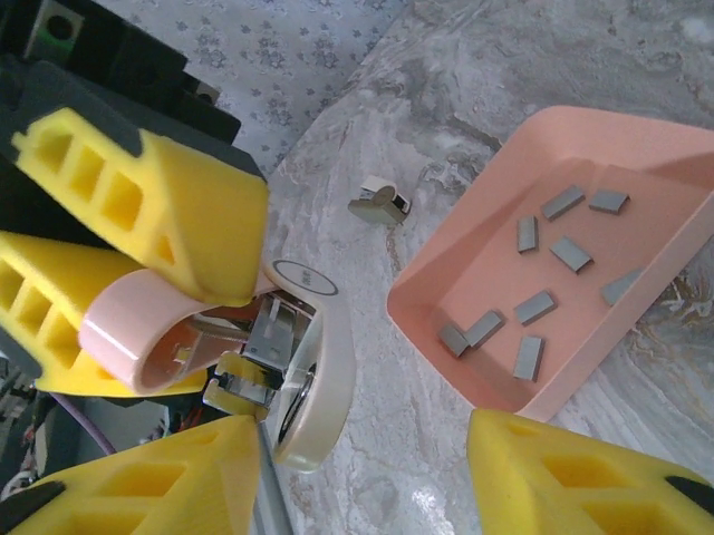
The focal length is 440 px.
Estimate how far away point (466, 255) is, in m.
0.321
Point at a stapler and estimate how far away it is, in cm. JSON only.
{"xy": [134, 323], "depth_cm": 8.3}
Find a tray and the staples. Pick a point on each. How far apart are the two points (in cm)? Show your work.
Tray: at (658, 156), depth ≈ 24.8 cm
Staples: at (536, 307), depth ≈ 26.8 cm
Gap across the image ≈ 10.9 cm
Depth gap = 26.8 - 24.8 = 2.0 cm
Distance = √(gap across the image² + depth gap²) = √(10.9² + 2.0²) = 11.1 cm
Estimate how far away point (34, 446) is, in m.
0.678
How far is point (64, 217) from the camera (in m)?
0.123
